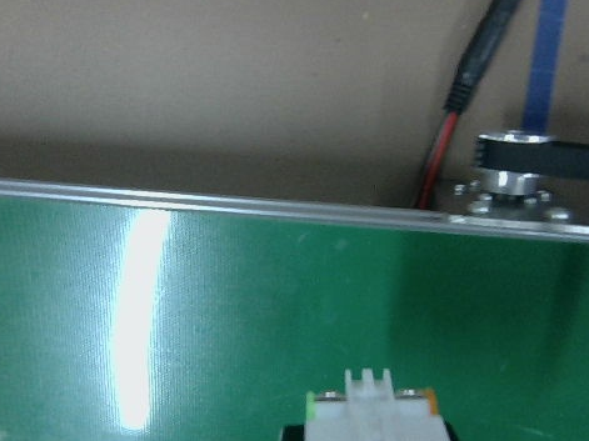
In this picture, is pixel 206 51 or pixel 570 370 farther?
pixel 206 51

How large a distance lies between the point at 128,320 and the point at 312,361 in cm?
7.9

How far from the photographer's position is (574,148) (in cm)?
22.2

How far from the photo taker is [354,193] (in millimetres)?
284

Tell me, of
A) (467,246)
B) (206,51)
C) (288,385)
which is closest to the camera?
(467,246)

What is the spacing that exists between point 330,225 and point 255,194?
3.06 inches

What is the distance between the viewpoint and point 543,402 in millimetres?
226

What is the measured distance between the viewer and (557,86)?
26.1 centimetres

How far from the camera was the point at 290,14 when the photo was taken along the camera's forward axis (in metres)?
0.270

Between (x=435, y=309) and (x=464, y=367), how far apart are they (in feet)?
0.092

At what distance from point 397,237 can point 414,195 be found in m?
0.066

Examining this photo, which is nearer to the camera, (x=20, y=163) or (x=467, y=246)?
(x=467, y=246)

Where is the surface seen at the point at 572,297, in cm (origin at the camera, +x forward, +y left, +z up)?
(21.5, -10.6, -3.0)

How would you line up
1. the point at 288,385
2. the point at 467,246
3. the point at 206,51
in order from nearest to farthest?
the point at 467,246
the point at 288,385
the point at 206,51

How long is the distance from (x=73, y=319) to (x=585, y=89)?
249 millimetres

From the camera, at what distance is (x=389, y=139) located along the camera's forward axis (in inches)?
10.88

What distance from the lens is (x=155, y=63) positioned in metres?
0.284

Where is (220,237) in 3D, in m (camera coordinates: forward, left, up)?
(0.231, 0.029, -0.007)

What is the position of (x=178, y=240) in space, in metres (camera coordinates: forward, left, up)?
(0.234, 0.046, -0.008)

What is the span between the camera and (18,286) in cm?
25.0

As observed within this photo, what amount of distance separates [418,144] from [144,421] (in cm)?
17.9

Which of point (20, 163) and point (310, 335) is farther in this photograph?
point (20, 163)

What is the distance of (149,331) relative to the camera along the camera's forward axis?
0.246 metres
